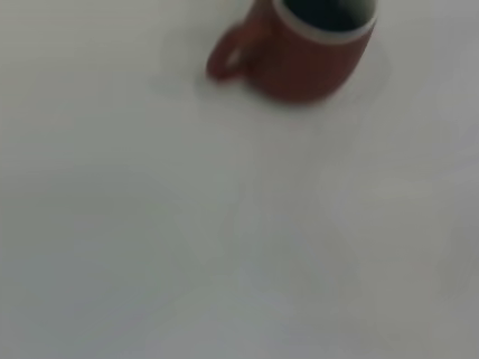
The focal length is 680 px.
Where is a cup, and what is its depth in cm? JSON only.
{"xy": [302, 63], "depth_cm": 48.0}
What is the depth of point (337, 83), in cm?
51.3
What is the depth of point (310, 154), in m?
0.532
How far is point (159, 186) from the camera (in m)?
0.512
